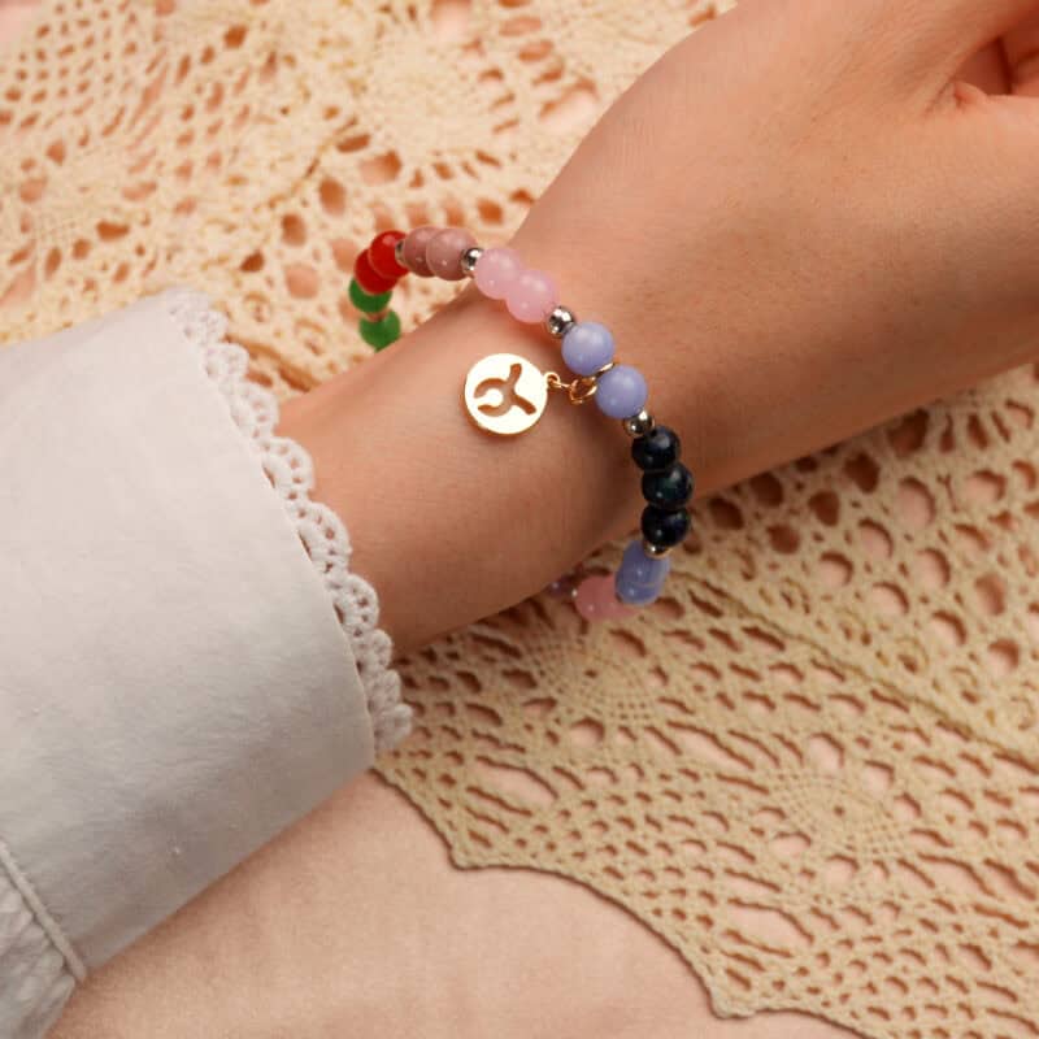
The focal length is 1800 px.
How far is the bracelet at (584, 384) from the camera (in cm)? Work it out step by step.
Opposite edges: (378, 233), (662, 590)
Actual size ≈ 8.0 cm
Size in pixels = √((662 − 378)² + (590 − 233)²) = 456 px
Distance = focal length × actual size / size in pixels = 1800 × 8.0 / 456 = 31.6 cm
